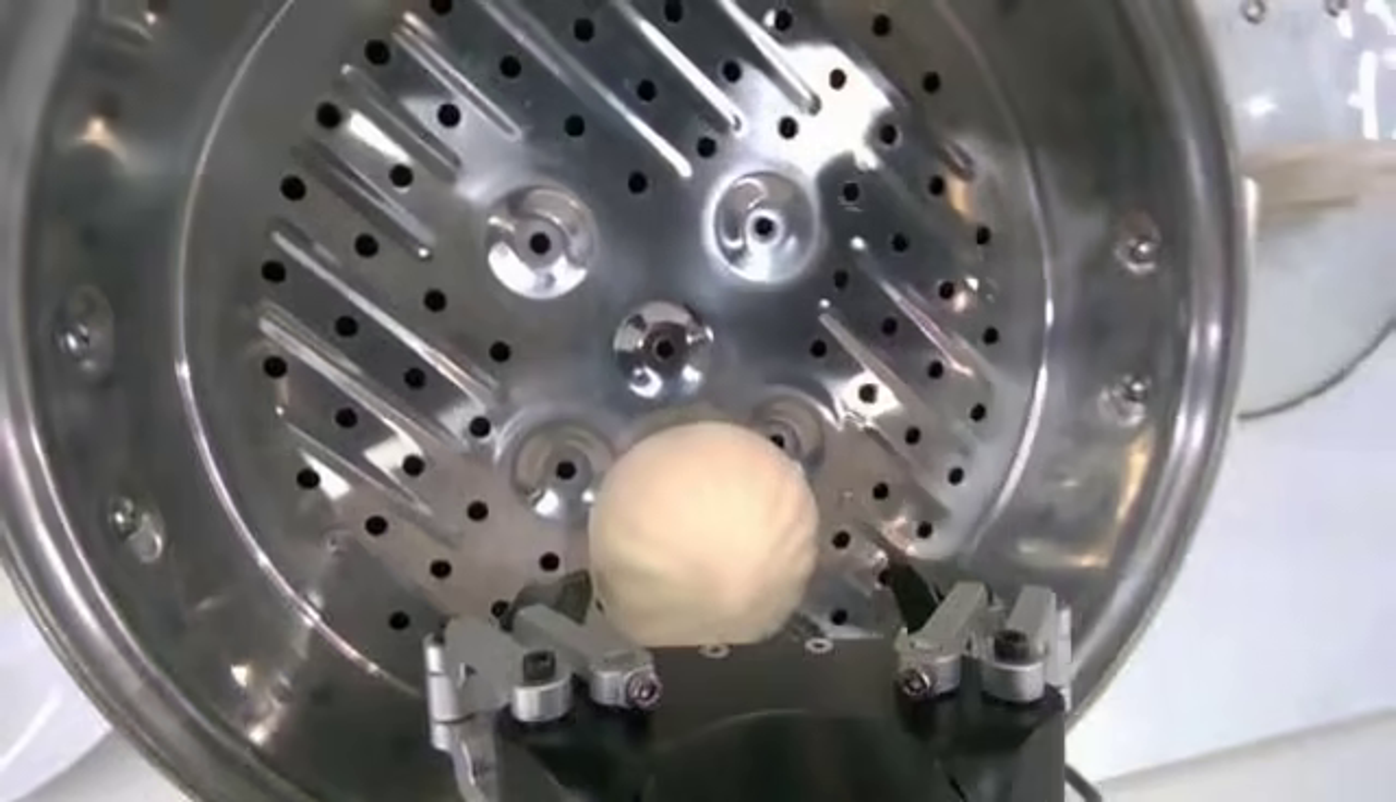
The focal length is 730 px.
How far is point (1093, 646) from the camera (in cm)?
19.7
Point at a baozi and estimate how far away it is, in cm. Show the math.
Pixel: (707, 541)
Opposite edges: (590, 537), (819, 537)
Span in the image = 819 - 590 = 229 px
True span ≈ 6.9 cm
Distance = focal length × true span / span in the image = 730 × 6.9 / 229 = 22.0 cm
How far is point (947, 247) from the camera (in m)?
0.238
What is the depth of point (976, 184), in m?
0.235
